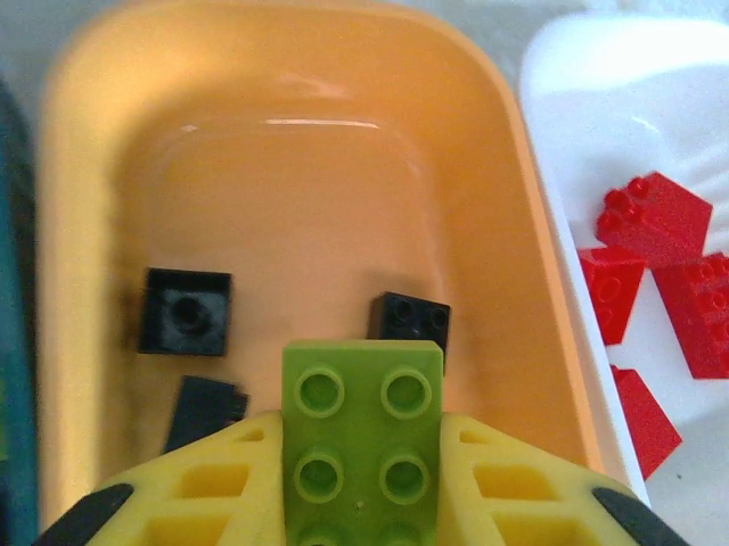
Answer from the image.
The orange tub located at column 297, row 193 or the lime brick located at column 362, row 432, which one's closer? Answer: the lime brick
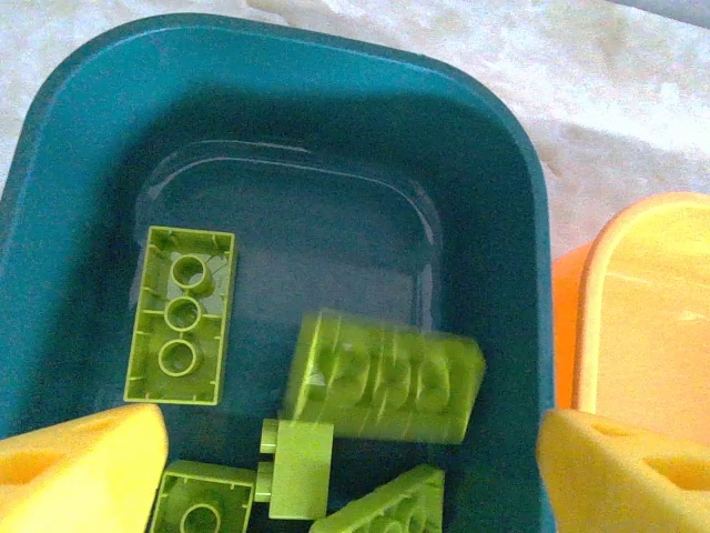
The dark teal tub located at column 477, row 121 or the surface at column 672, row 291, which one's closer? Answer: the dark teal tub located at column 477, row 121
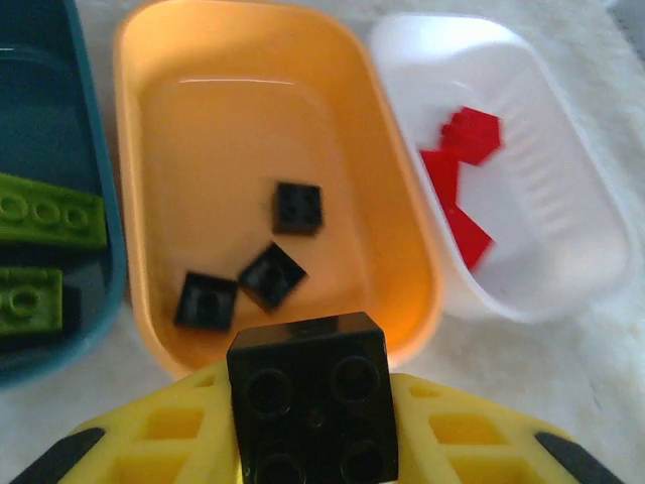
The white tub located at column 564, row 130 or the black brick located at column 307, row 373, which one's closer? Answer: the black brick
